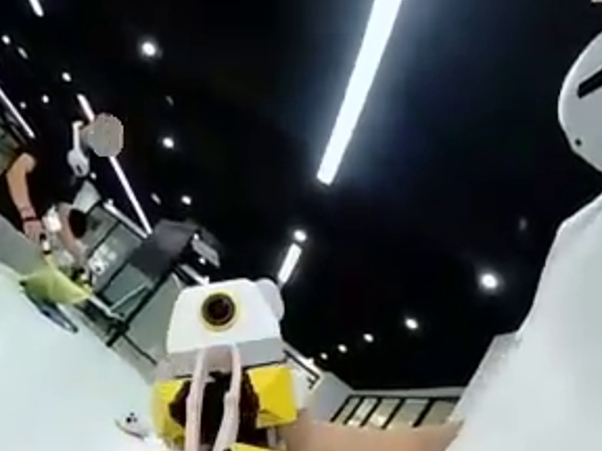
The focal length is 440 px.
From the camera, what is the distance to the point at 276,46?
287.7 cm

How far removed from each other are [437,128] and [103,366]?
7.583 feet

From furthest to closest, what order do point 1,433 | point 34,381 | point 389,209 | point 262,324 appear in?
1. point 389,209
2. point 34,381
3. point 1,433
4. point 262,324

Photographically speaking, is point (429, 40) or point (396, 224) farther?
point (396, 224)

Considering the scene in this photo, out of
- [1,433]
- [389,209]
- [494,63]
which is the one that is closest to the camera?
[1,433]

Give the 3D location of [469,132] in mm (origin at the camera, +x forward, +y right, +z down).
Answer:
(2546, 1063, -563)

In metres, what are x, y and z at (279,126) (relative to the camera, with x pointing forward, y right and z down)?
(3.560, -0.161, -0.812)

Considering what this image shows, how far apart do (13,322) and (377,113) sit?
2496mm

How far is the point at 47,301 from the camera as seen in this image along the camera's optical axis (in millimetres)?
1504

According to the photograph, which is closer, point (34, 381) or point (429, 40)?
point (34, 381)

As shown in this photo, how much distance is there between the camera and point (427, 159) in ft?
9.584

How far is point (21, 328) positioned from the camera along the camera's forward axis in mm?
958

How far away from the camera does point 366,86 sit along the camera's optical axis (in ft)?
7.307

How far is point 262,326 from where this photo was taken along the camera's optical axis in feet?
0.935

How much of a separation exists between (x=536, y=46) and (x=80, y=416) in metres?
2.362

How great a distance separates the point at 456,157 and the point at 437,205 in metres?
0.533

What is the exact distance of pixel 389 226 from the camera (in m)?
3.710

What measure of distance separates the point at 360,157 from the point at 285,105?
0.696 meters

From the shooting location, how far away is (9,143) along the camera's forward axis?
4349mm

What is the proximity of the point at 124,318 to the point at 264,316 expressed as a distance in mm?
2270

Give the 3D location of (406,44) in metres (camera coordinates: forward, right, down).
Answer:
(2.308, 0.642, -1.005)

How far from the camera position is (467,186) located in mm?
2886

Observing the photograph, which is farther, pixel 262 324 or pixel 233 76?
pixel 233 76
